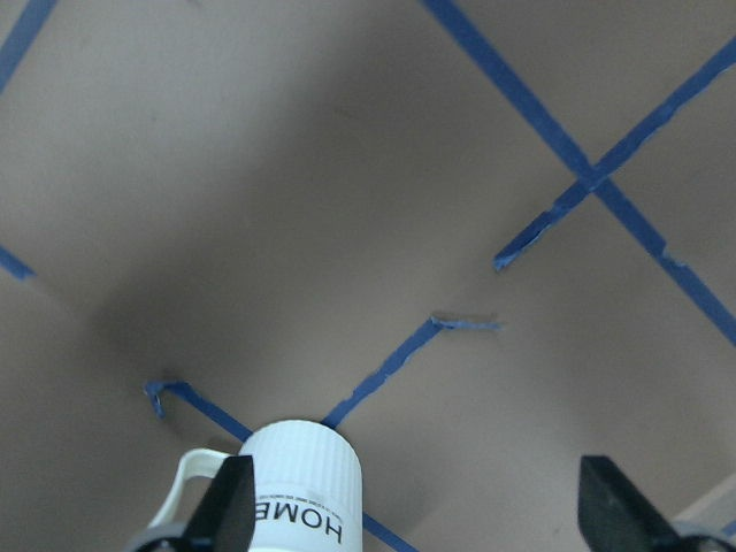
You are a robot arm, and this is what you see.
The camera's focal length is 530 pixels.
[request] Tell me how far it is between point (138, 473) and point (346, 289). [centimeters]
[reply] 18.1
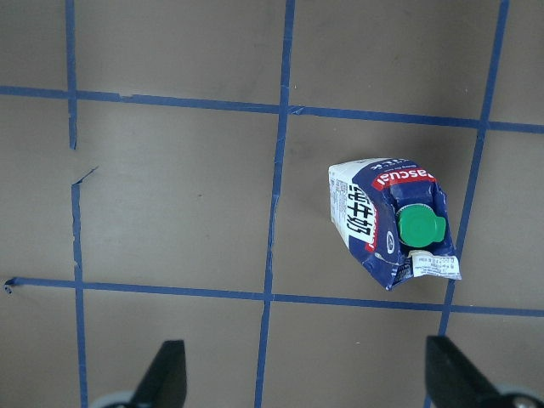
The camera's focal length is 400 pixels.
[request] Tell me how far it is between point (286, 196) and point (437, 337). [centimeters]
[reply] 35.2
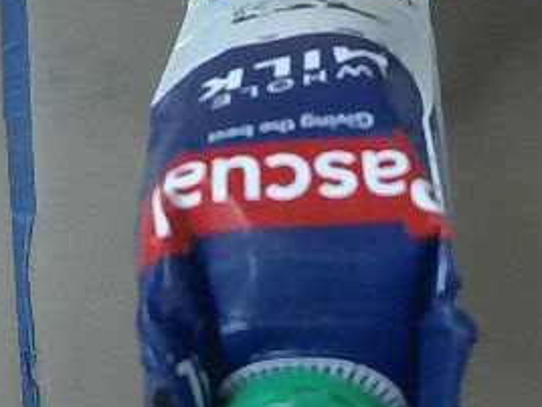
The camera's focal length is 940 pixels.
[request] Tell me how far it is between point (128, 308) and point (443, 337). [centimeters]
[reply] 25.2
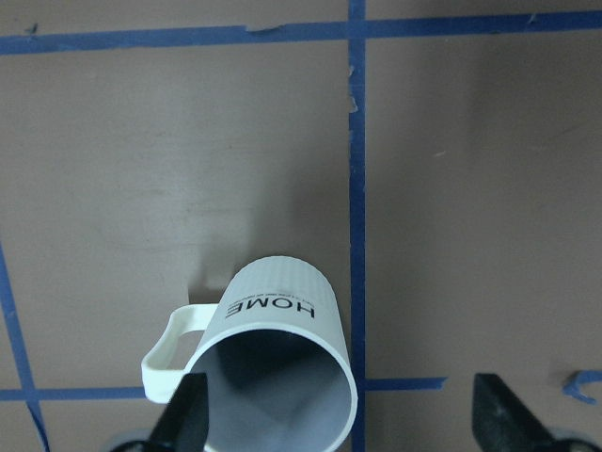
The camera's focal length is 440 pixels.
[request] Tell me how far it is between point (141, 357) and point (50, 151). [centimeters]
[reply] 15.2
